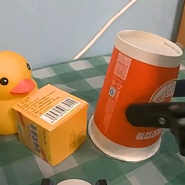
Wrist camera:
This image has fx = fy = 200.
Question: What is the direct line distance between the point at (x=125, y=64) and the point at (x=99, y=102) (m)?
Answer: 0.055 m

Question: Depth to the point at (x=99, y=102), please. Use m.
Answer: 0.194 m

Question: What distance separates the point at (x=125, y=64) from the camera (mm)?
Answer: 154 mm

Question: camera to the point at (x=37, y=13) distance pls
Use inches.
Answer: 11.3 in

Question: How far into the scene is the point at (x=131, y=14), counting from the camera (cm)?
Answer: 38.3 cm

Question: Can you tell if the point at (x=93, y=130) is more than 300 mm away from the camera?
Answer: No

